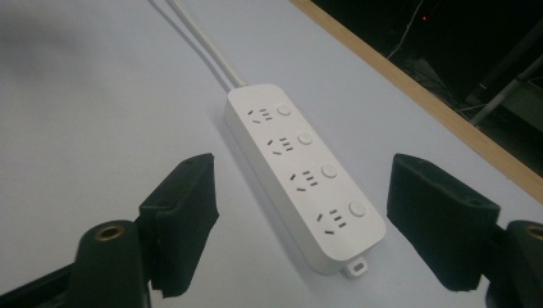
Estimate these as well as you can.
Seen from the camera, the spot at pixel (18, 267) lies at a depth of 0.181 meters.
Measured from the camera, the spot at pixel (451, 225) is 0.074 meters away.
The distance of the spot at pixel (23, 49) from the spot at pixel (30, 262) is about 0.250 meters.
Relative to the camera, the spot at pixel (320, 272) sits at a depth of 0.223 meters.
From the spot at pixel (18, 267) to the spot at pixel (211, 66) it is 0.280 meters.
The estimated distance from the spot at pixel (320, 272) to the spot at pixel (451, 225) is 0.167 meters.
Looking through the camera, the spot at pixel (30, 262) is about 0.184 meters away.
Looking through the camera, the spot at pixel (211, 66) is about 0.368 meters away.
